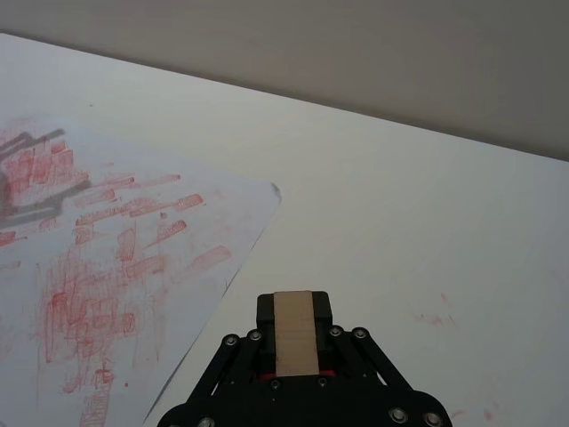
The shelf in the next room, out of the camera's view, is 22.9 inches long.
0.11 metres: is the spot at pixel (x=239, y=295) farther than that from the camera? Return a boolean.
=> true
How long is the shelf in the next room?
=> 22.9 inches
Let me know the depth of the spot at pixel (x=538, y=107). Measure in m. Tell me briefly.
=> That's 0.289 metres.
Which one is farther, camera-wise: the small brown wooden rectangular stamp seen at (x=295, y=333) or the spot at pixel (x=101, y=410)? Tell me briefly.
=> The spot at pixel (x=101, y=410) is farther.
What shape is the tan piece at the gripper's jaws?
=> It looks like a narrow, upright rectangle.
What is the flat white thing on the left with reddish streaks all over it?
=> It is a sheet of paper.
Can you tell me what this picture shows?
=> A black robotic gripper with a tan block at its jaws is over a white surface, where a sheet of paper covered in red marks lies to the left.
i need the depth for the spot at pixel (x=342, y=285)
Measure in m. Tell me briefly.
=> The depth is 0.235 metres.
